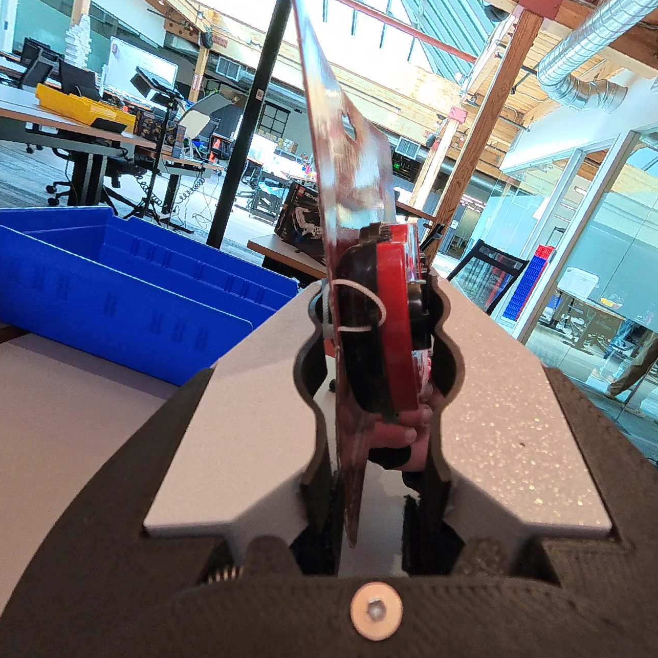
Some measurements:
### How far into the scene is the stiff backing card seen at (346, 153), counting from the camera? Reply in plain English.
About 0.121 metres from the camera.

### Is point (167, 141) further away from the camera than point (58, 286)? Yes or no?
Yes

### Find the depth of point (524, 624). Reply in plain English.
Roughly 0.046 metres.

### Please report the distance between the lens and the blue bin seen at (101, 275). Reply in plain English.
Depth: 0.418 metres.

### What depth does the camera see point (357, 238) at? Reply in plain English.
It's roughly 0.128 metres from the lens.

### Does point (382, 251) lie beyond 0.28 metres of the camera? Yes or no?
No

### how far away is point (204, 215) from the camera in this shot
Reply in plain English.
It's roughly 4.558 metres from the lens.

### i need the depth for point (324, 291)
Reply in plain English.
It's roughly 0.124 metres from the lens.

